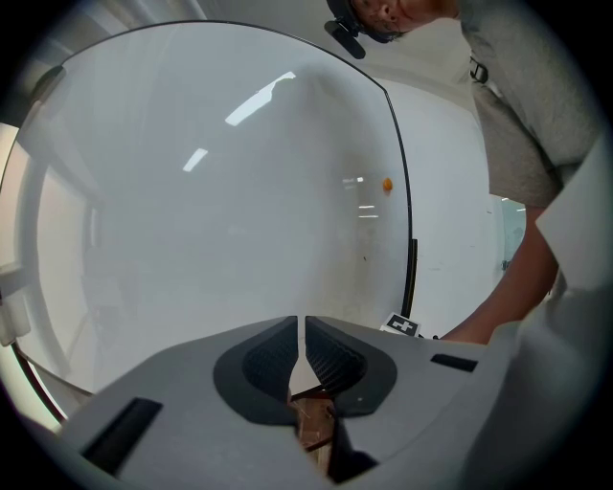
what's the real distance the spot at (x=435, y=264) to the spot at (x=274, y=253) approx. 99.6 centimetres
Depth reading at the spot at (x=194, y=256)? approx. 14.7 centimetres
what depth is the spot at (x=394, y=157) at approx. 32.7 centimetres
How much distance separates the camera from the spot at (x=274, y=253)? approx. 19.2 centimetres
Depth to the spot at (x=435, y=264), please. approx. 71.6 centimetres
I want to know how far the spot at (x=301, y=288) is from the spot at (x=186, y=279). approx. 15.6 centimetres
